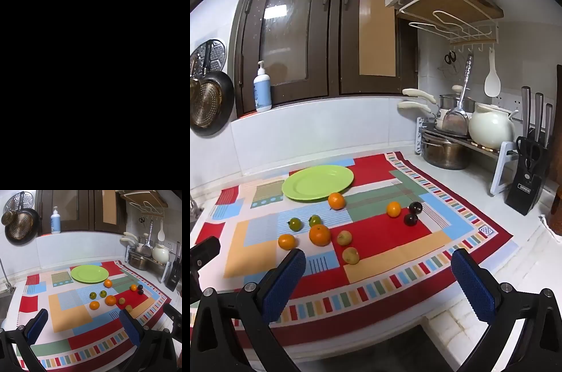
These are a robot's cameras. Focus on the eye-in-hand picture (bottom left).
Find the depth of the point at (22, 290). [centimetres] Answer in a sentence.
It's 35.0 cm away.

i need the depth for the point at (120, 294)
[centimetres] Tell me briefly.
36.9 cm from the camera.

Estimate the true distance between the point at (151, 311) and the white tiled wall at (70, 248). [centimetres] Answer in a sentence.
It comes to 55.3 cm.

